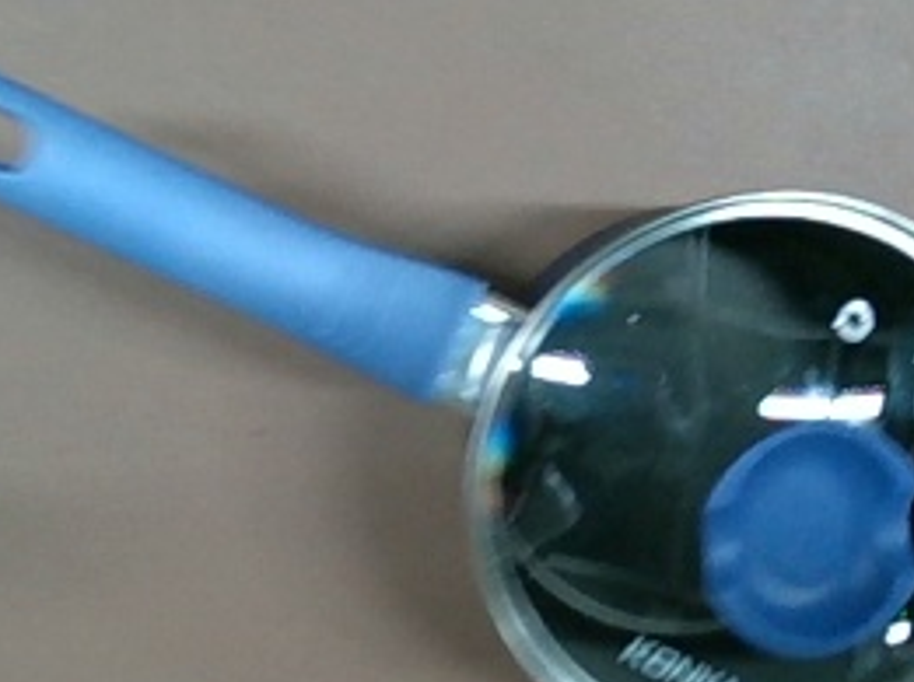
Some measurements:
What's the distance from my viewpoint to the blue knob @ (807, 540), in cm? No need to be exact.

35 cm.

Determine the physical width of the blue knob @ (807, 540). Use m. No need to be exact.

0.05 m.

